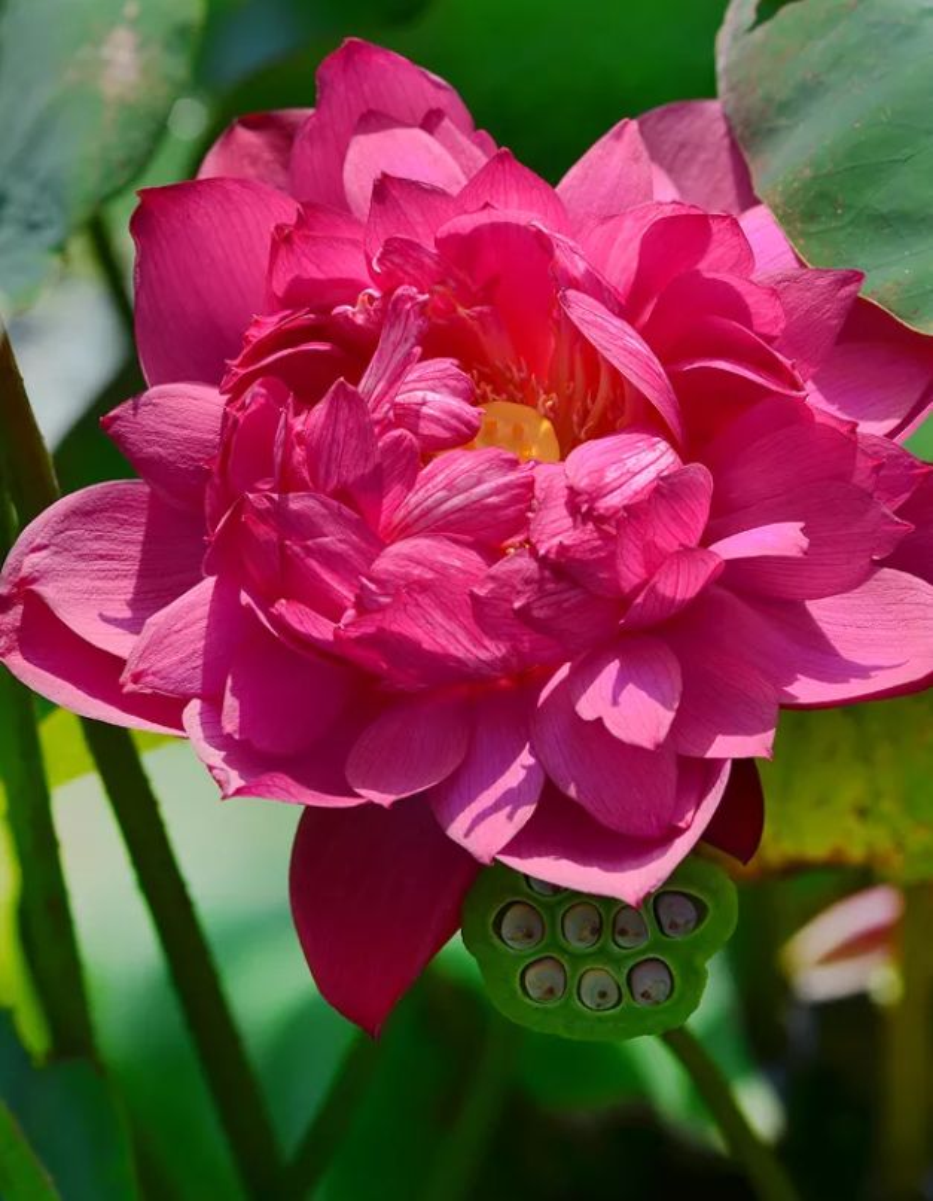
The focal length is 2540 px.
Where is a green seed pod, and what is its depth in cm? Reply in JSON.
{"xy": [597, 950], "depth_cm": 64.8}
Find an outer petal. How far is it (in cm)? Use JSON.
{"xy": [374, 902], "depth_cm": 64.8}
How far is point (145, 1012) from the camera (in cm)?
96.7
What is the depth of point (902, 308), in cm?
66.4
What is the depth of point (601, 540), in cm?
61.8
